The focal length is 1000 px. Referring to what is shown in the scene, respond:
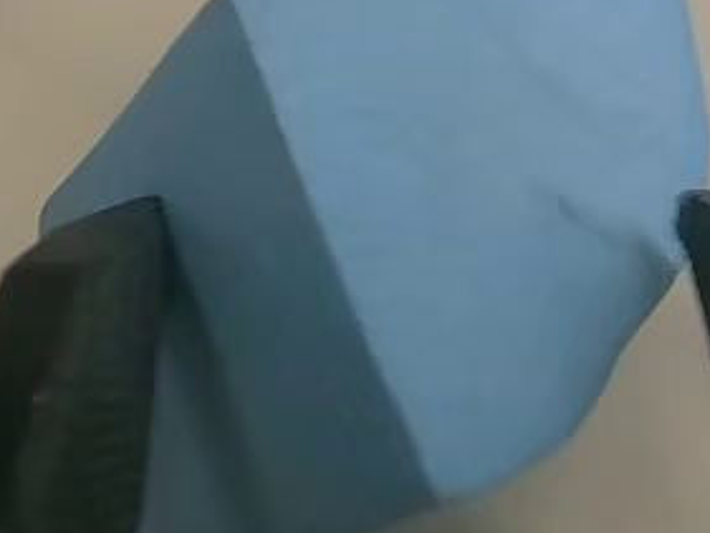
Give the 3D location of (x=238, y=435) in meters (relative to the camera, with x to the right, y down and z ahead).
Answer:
(-0.011, 0.016, 0.096)

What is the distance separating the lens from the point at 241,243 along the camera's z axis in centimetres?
9.1

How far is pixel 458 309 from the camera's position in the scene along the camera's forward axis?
0.286ft

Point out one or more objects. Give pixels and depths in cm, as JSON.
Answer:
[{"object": "blue foam", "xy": [430, 228], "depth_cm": 8.8}]

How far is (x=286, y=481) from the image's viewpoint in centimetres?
9.2

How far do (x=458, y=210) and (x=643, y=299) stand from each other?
0.02 m

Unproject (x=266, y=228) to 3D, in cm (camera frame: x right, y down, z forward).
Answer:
(-0.8, -0.3, 8.8)

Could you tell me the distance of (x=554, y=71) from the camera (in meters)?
0.10

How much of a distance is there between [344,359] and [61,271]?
0.080 feet

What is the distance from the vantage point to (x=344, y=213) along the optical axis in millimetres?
85

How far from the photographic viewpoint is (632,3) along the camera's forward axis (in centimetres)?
11.9

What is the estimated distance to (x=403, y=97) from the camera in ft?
0.30

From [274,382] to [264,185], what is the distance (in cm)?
1.8

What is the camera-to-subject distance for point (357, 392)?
85 millimetres

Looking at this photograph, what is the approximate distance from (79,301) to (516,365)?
0.04 metres
